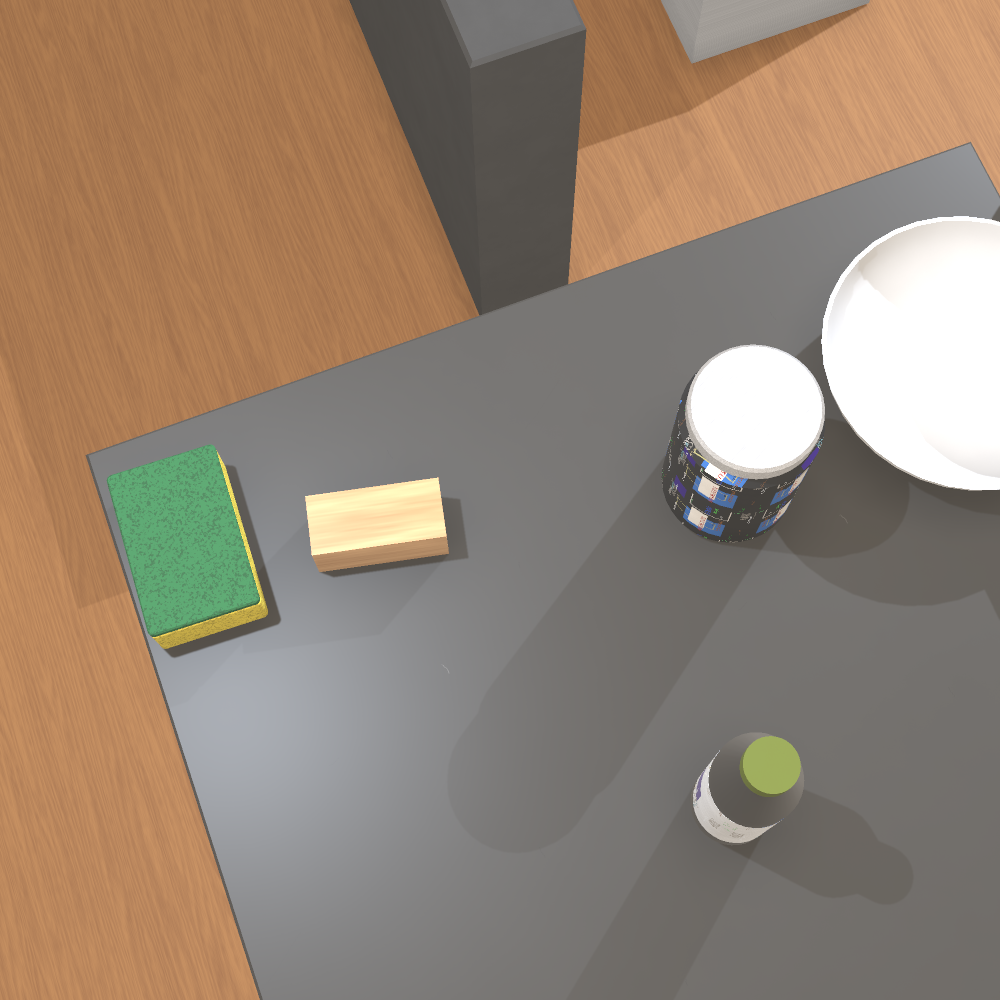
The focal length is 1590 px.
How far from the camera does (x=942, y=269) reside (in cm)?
107.1

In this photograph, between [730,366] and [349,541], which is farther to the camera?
[349,541]

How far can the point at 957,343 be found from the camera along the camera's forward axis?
106.8 centimetres

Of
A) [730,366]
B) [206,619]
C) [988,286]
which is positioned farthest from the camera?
[988,286]

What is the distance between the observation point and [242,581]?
3.230 ft

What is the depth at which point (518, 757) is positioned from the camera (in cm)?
99.0

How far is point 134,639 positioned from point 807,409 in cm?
115.2

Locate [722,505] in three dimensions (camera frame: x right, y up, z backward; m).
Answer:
(0.134, -0.003, -0.957)

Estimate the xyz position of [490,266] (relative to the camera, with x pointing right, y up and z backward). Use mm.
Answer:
(-11, 271, -1843)

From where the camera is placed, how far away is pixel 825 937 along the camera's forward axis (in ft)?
3.134

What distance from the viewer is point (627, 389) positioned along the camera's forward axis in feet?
3.492

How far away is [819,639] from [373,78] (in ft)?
4.315

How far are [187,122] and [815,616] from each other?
1351mm

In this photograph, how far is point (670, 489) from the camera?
100.9 centimetres

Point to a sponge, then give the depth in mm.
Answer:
(186, 547), 991 mm

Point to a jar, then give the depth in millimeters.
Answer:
(742, 442), 906 millimeters

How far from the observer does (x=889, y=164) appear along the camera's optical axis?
205.0 centimetres

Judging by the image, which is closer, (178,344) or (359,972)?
(359,972)

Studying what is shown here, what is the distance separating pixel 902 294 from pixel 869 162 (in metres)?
1.044
